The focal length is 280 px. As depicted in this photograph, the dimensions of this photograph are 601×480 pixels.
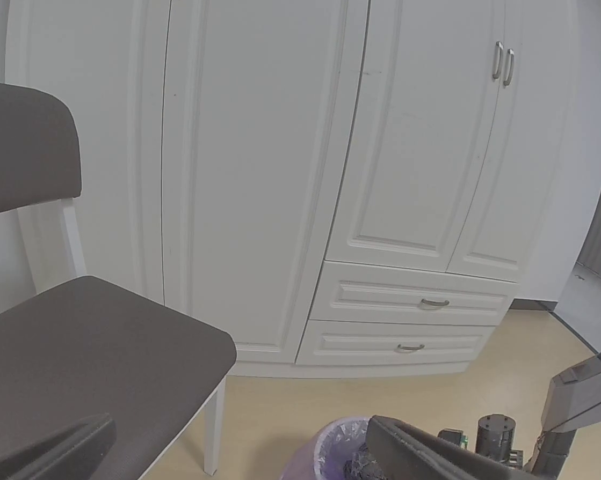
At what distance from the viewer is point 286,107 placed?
564 mm

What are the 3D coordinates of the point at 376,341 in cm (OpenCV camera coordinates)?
(25.3, 31.7, 86.3)

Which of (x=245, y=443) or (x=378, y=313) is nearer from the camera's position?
(x=245, y=443)

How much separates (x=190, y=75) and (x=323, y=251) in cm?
49.6

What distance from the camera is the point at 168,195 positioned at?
57.1cm

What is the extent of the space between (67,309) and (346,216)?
2.014ft

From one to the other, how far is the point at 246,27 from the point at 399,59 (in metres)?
0.33

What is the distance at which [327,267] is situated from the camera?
2.358ft

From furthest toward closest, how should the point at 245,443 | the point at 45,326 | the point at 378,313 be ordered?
the point at 378,313, the point at 245,443, the point at 45,326

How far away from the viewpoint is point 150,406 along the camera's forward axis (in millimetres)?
234

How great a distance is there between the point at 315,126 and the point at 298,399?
0.77 m

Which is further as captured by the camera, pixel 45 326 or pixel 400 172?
pixel 400 172

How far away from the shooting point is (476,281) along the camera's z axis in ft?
2.81

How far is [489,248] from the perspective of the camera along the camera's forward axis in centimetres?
83.1

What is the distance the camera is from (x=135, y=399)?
0.774ft

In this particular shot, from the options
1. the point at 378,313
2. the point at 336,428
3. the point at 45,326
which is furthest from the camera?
the point at 378,313

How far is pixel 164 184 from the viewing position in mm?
560

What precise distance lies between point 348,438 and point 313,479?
0.14m

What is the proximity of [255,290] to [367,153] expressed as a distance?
428 millimetres

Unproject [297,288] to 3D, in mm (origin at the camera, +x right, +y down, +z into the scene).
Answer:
(-7, 127, 728)

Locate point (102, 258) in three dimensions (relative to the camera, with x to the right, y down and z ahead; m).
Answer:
(-0.489, 0.033, 0.580)

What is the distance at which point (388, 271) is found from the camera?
0.76 m

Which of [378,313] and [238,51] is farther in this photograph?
[378,313]
